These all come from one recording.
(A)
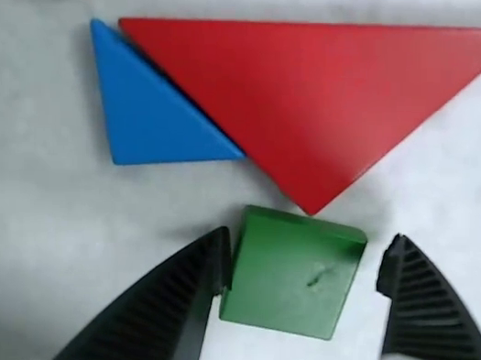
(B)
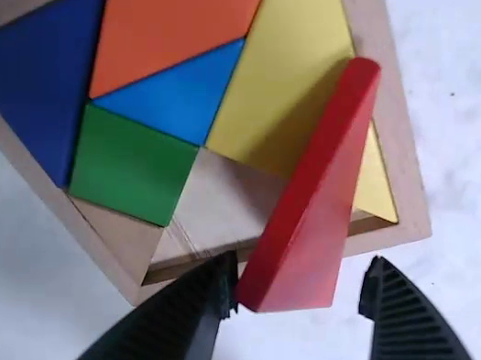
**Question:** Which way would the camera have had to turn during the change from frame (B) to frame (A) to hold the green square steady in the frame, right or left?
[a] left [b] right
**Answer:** b

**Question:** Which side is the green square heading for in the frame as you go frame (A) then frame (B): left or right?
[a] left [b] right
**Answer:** a

